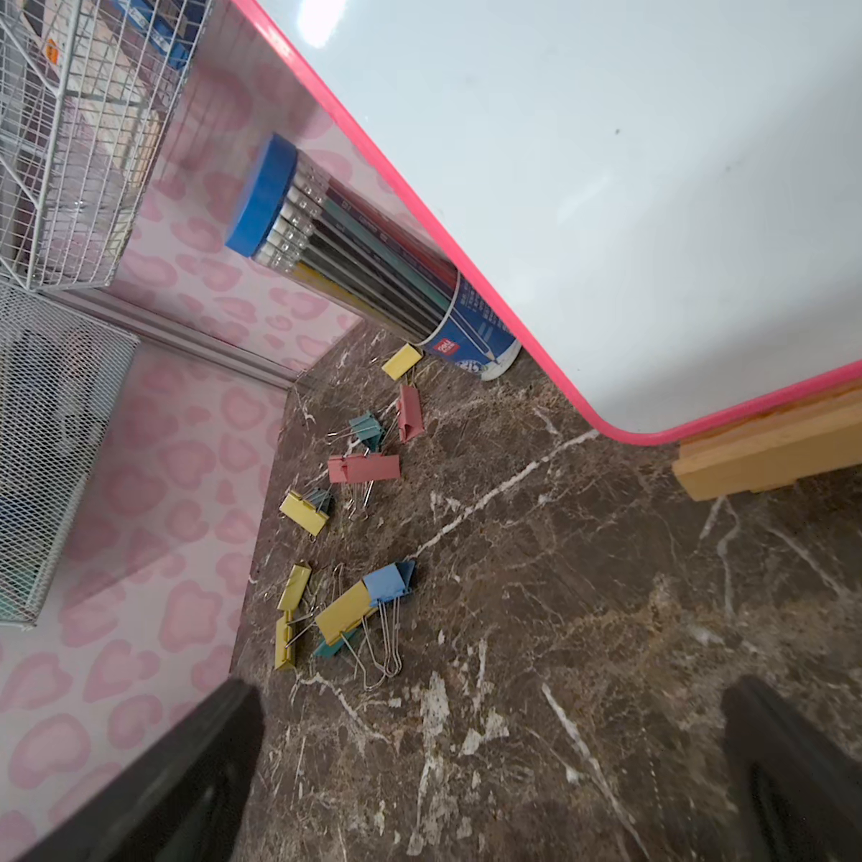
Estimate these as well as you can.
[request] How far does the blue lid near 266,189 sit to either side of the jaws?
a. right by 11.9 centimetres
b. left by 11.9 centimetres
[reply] b
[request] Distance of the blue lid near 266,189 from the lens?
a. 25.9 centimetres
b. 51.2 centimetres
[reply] a
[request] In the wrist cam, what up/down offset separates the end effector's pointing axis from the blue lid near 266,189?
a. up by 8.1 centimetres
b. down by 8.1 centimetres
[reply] a
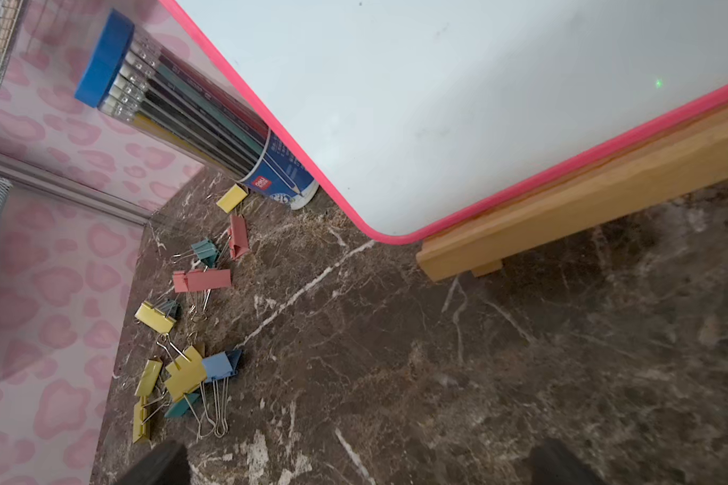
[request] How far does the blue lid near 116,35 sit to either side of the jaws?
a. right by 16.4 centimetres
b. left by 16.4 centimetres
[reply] b
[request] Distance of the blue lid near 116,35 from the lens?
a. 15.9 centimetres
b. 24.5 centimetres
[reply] b
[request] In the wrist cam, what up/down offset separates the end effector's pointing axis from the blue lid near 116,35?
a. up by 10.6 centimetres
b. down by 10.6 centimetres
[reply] a
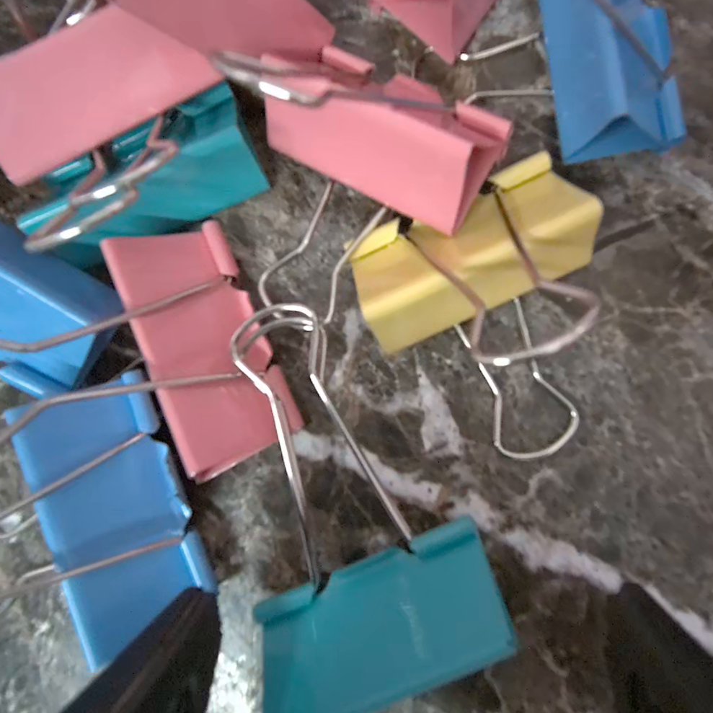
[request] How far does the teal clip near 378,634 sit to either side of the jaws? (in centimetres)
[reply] left by 0.6 centimetres
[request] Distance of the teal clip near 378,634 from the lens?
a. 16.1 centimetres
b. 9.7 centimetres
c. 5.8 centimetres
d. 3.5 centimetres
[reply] b
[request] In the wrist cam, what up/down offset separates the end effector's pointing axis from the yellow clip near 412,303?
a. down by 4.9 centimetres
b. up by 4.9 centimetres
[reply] b
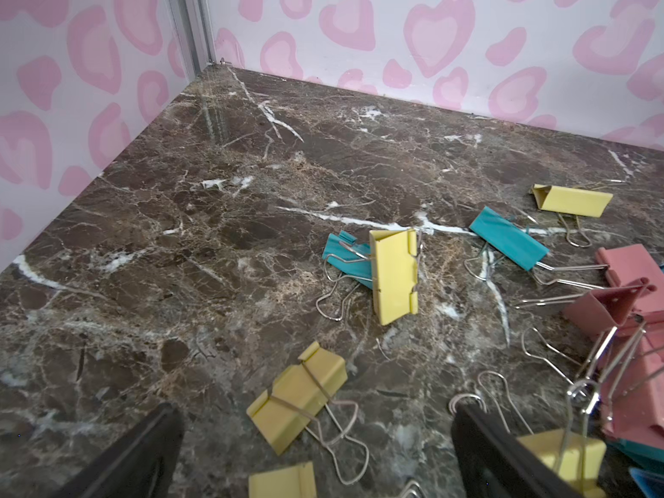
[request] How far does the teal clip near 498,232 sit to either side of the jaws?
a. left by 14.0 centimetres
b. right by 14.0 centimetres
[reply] b
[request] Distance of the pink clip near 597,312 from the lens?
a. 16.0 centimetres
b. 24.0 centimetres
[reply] a
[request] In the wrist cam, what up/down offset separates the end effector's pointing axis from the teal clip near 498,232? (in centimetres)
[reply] up by 0.3 centimetres
